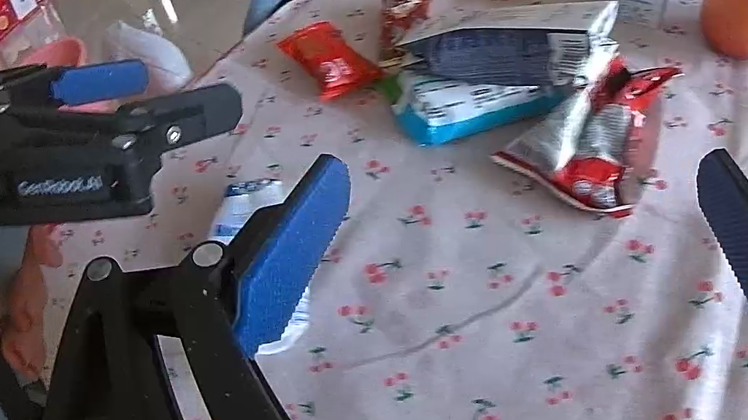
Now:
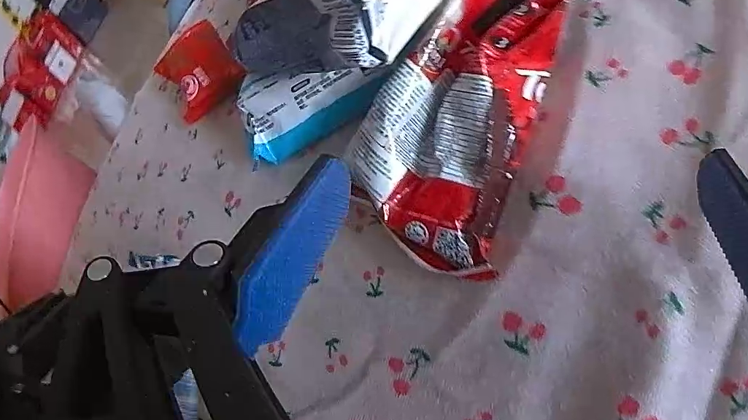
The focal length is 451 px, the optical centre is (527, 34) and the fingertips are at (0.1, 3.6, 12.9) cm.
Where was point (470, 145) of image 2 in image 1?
[615, 143]
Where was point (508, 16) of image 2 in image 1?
[636, 79]
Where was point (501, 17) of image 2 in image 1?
[631, 78]
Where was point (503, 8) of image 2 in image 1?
[626, 75]
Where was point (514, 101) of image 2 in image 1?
[633, 126]
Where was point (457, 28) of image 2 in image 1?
[602, 80]
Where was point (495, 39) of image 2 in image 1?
[632, 89]
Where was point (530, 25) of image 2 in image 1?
[649, 86]
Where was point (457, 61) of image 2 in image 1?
[599, 99]
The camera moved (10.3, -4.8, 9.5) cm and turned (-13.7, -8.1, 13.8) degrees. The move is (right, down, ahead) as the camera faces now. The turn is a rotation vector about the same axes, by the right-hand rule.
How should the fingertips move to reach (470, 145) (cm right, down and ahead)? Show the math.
Same point in image 1: (615, 143)
Lens distortion: small
Without the rotation = (615, 143) rotated by (13.7, 8.1, -13.8) degrees = (692, 4)
Shift in x = 692 − 470 = 222 px
Pixels from centre = 692 − 527 = 165 px
Depth = (focal length × move right − pixels from centre × move ahead) ÷ shift = (451 × 10.3 − 165 × 9.5) ÷ 222 = (4645.3 − 1567.5) ÷ 222 = 3077.8 ÷ 222 = 13.9 cm
Right of the camera = (x − centre x) × depth ÷ focal length = (470 − 527) × 13.9 ÷ 451 = -1.8 cm
Down from the camera = (y − centre y) × depth ÷ focal length = (145 − 34) × 13.9 ÷ 451 = 3.4 cm
From the fingertips = (right, down, depth) − fingertips = (-1.8, 3.4, 13.9) − (0.1, 3.6, 12.9) = (-1.9, -0.2, 1.0) cm
Between the fingers? maybe
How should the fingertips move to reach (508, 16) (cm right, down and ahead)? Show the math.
Same point in image 1: (636, 79)
Lens distortion: small
Without the rotation = (636, 79) rotated by (13.7, 8.1, -13.8) degrees = (703, -66)
Shift in x = 703 − 508 = 195 px
Pixels from centre = 703 − 527 = 176 px
Depth = (focal length × move right − pixels from centre × move ahead) ÷ shift = (451 × 10.3 − 176 × 9.5) ÷ 195 = (4645.3 − 1672) ÷ 195 = 2973.3 ÷ 195 = 15.2 cm
Right of the camera = (x − centre x) × depth ÷ focal length = (508 − 527) × 15.2 ÷ 451 = -0.6 cm
Down from the camera = (y − centre y) × depth ÷ focal length = (16 − 34) × 15.2 ÷ 451 = -0.6 cm
From the fingertips = (right, down, depth) − fingertips = (-0.6, -0.6, 15.2) − (0.1, 3.6, 12.9) = (-0.7, -4.2, 2.3) cm
Between the fingers? no
